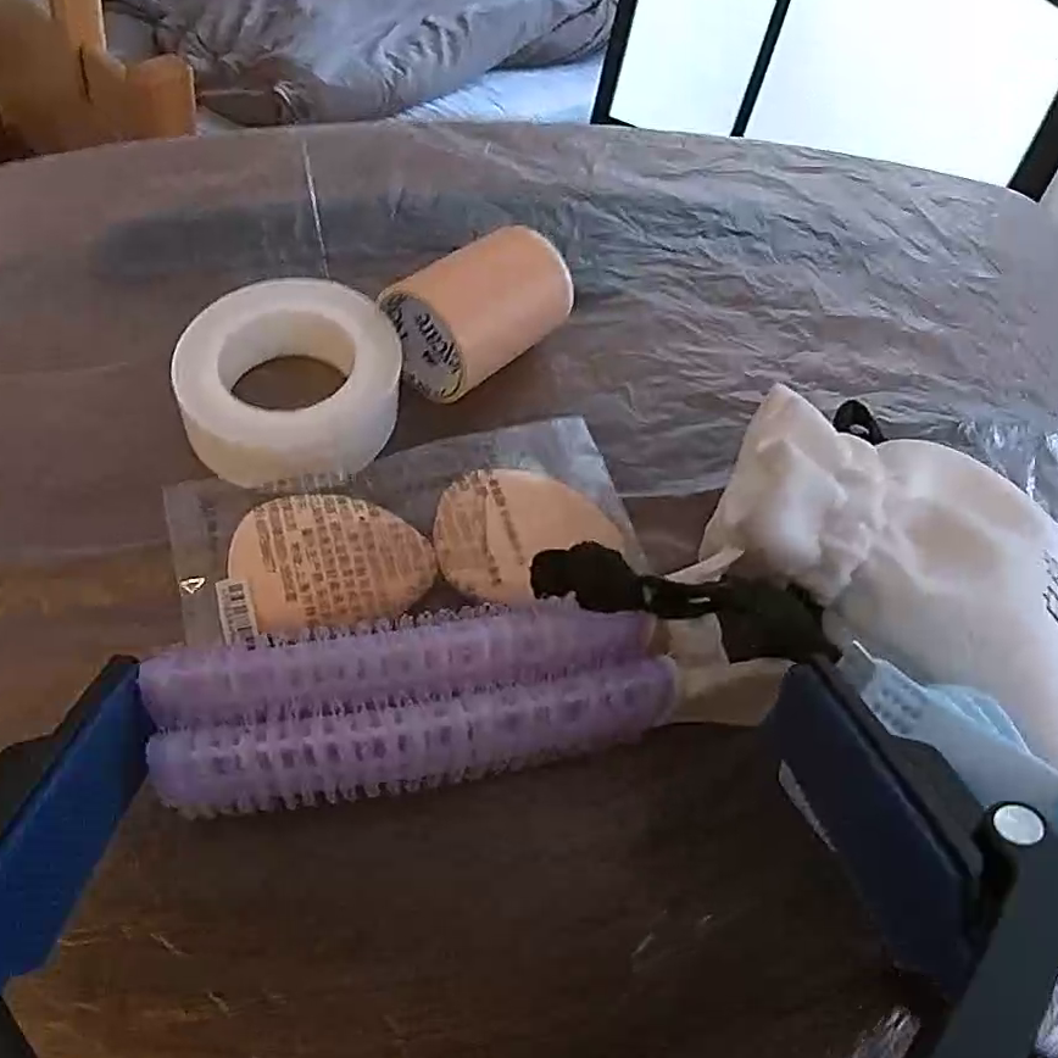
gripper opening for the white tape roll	5 cm.
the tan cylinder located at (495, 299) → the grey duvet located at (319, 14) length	120 cm.
